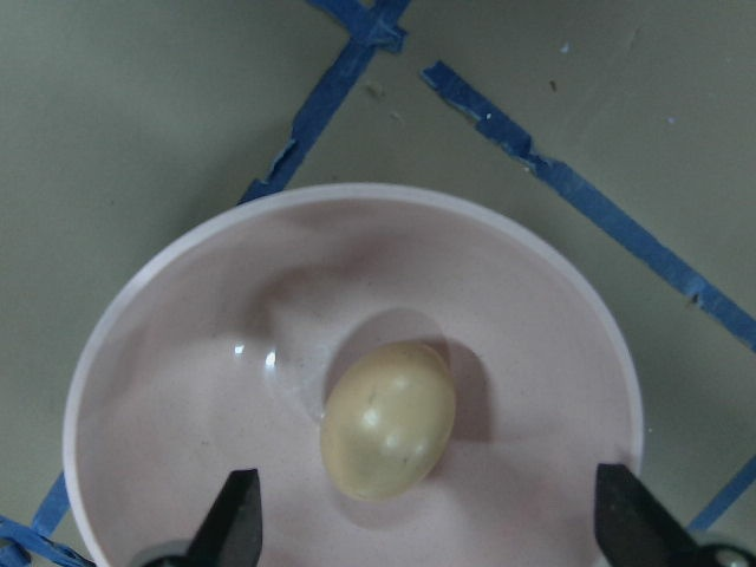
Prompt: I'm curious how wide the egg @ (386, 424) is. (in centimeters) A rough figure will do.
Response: About 4 centimeters, judging by the image.

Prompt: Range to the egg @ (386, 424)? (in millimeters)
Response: I'd estimate 174 millimeters.

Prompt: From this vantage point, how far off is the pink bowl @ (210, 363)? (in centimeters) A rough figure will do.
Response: Approximately 19 centimeters.

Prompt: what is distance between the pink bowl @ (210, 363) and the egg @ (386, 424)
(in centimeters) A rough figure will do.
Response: They're about 6 centimeters apart.

